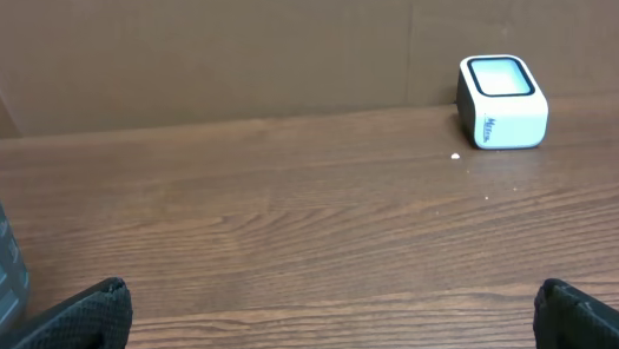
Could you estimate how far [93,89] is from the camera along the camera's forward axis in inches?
24.67

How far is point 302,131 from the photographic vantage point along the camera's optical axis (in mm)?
574

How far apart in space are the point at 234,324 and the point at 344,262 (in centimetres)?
10.6

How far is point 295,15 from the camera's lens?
0.564 metres

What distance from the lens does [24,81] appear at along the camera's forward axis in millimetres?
624

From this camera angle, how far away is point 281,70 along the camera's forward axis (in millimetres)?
606

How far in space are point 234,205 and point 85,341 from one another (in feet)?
1.150

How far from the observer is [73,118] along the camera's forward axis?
0.654 m

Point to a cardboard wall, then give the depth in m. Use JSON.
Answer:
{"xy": [243, 34], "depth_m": 0.579}

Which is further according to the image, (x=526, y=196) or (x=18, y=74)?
(x=18, y=74)

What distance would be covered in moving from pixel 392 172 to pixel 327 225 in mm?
122

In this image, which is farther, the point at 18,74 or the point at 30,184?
the point at 18,74

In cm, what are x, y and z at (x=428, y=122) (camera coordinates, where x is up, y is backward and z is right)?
(7.9, -56.9, 18.0)

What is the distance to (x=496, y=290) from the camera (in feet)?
0.974

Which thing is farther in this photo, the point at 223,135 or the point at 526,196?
the point at 223,135

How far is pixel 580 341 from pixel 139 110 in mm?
676

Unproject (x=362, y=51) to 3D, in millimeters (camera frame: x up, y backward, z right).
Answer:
(192, -588, 83)

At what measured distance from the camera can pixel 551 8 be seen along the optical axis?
1.810 feet
